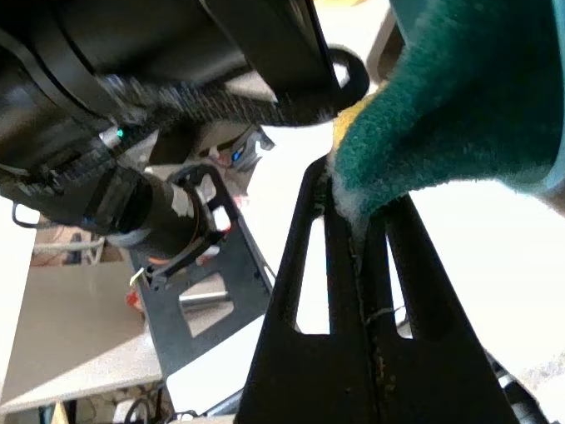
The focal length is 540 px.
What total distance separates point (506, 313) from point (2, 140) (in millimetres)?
288

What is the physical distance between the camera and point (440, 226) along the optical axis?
0.367 m

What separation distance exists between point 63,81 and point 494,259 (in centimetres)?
26.9

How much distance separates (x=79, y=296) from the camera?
2.081 metres

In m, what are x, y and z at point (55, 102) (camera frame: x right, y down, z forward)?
(-0.077, -0.037, 0.182)

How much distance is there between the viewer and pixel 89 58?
0.170 metres

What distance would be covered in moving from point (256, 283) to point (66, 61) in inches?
16.42

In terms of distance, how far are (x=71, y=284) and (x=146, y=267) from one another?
163.9 cm

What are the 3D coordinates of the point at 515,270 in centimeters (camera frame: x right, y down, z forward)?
(14.2, 3.5, 32.3)

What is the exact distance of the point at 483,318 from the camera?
1.122ft

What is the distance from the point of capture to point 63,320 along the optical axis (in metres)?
1.938

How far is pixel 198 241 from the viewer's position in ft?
1.995

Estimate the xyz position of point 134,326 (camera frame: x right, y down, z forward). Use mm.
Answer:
(-559, 432, 2053)

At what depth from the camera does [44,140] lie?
195mm

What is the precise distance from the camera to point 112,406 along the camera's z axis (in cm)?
222.9

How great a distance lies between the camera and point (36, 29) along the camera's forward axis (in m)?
0.168

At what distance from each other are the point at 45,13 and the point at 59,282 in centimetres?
211.0

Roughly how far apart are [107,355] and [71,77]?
6.177ft
